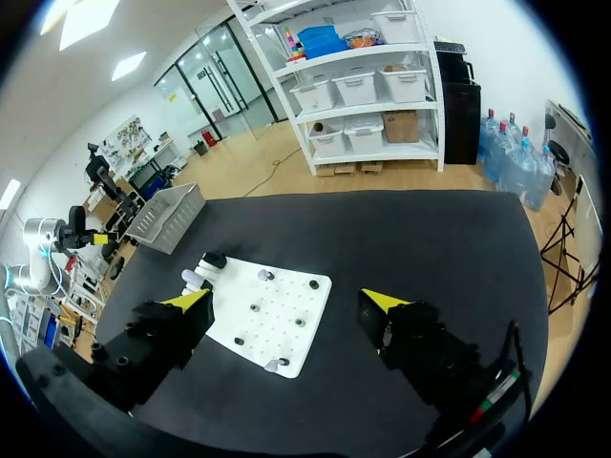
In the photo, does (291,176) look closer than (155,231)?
No

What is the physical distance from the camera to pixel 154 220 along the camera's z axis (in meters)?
0.712

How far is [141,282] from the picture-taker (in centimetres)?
47.4

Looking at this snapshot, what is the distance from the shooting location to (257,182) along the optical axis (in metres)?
2.175

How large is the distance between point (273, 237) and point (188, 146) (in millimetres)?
5141

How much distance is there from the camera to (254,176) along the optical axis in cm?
229.5

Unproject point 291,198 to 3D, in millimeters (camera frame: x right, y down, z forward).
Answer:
(-3, -54, 460)

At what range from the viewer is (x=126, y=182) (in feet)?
8.769

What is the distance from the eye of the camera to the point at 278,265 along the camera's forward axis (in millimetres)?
348

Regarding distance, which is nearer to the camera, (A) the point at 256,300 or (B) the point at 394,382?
(B) the point at 394,382

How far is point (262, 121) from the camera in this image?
3591 mm

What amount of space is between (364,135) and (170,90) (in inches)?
185.84

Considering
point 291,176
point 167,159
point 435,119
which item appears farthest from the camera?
point 167,159

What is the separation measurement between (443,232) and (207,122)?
4.903 metres

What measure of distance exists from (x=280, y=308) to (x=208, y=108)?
4.703 metres

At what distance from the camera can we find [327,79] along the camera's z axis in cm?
117.6

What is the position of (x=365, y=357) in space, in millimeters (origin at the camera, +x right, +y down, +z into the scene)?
(89, 167, 197)
